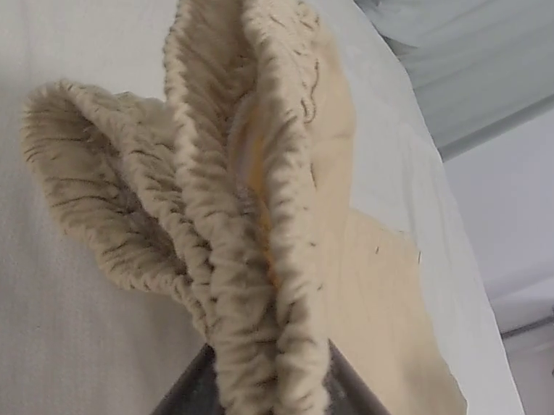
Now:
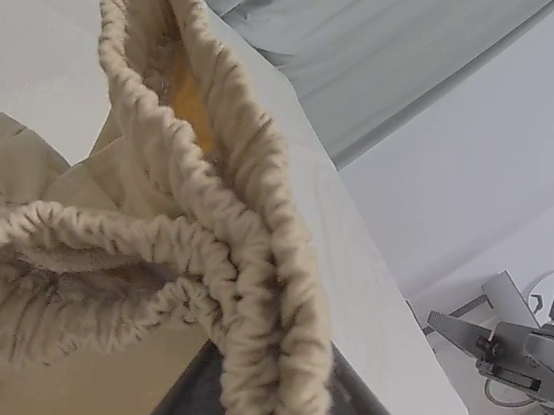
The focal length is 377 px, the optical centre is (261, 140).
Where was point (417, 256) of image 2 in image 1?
[496, 265]
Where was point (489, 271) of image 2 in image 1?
out of view
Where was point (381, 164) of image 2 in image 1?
[478, 167]
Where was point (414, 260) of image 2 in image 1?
[492, 268]
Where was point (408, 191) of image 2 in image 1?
[500, 199]
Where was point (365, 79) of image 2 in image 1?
[480, 80]
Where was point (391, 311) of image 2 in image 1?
[484, 309]
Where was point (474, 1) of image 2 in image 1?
out of view
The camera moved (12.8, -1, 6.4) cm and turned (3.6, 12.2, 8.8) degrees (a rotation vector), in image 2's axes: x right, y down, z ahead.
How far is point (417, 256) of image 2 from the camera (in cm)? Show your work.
Same point in image 1: (496, 265)
Lens distortion: too large to triangulate
Depth by eye ≈ 206.0 cm
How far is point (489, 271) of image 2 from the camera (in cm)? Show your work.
Same point in image 1: out of view, so can't triangulate
Depth by eye ≈ 196.3 cm
